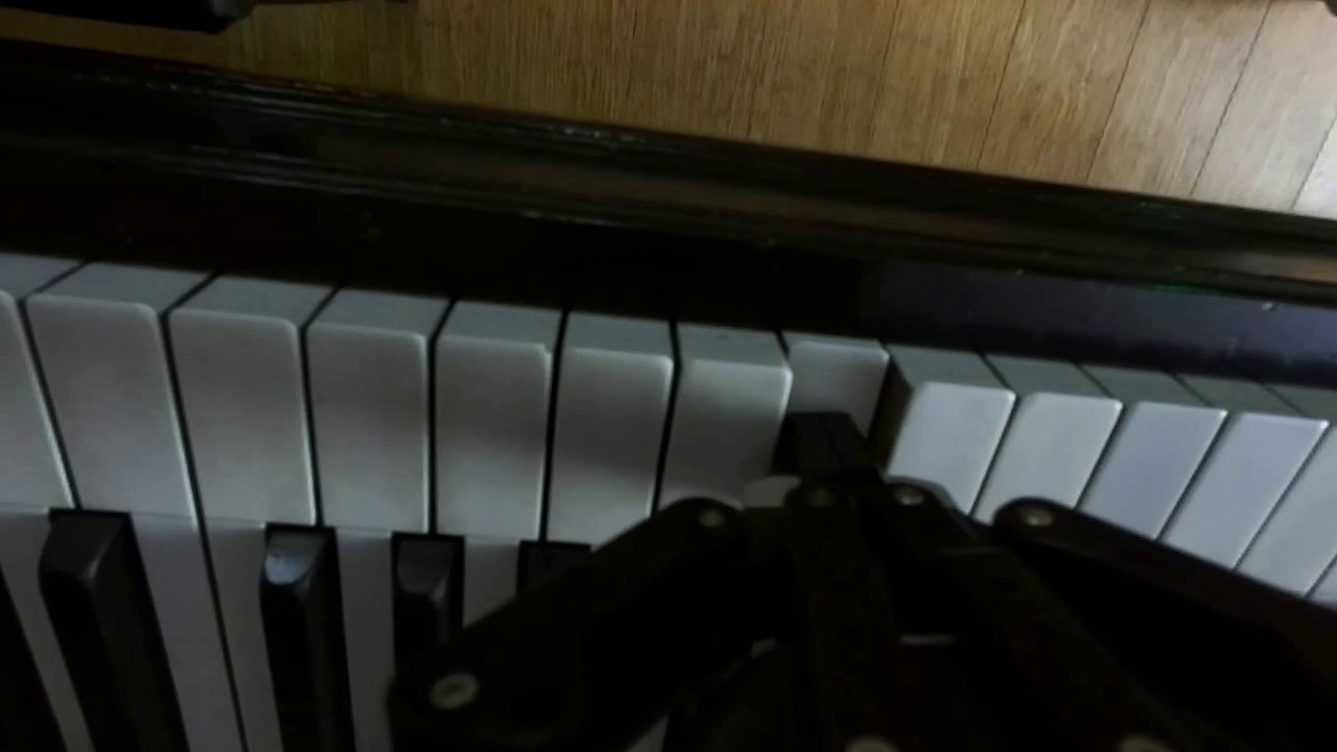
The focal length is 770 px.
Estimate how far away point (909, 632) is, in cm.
10.8
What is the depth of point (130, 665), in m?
0.166
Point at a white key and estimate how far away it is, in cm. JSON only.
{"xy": [835, 377], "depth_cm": 15.7}
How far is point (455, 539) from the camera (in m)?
0.165
